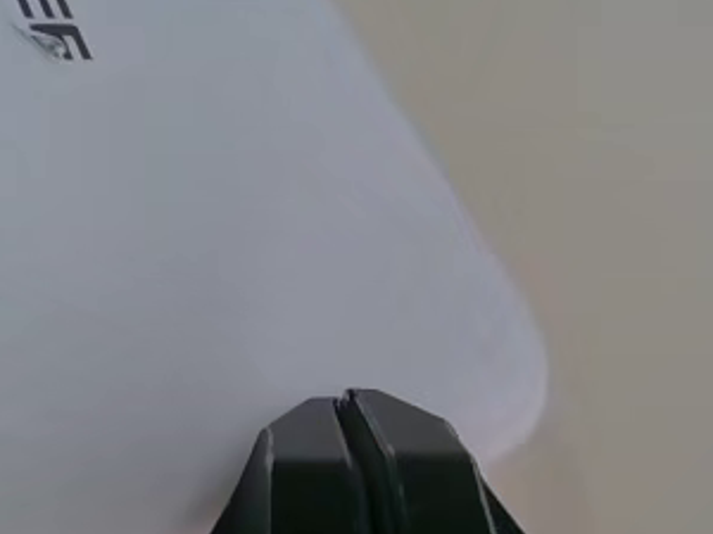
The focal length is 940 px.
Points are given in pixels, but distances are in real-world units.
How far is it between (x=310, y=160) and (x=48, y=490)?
0.05m

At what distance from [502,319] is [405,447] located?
4.2 cm

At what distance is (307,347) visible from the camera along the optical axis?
10.3cm

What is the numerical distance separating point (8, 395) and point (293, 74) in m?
0.06

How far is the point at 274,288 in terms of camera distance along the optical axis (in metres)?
0.11

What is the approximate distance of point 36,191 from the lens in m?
0.11

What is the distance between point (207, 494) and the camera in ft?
0.29

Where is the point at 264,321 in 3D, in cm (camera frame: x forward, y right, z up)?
(10.4, -1.0, -0.6)

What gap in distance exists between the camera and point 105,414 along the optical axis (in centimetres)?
9.2

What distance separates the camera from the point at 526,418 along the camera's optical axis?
0.11 m

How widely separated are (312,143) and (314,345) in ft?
0.10

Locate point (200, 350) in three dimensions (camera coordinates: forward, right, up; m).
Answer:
(0.099, -0.017, -0.009)

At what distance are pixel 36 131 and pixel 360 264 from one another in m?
0.04

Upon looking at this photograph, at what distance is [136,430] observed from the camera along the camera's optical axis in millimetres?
92

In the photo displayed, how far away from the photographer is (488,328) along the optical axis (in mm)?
112

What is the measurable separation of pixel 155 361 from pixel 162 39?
0.05m

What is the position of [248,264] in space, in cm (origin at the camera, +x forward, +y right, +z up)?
(10.8, -1.3, 0.0)

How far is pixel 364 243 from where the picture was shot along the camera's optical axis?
4.50 inches
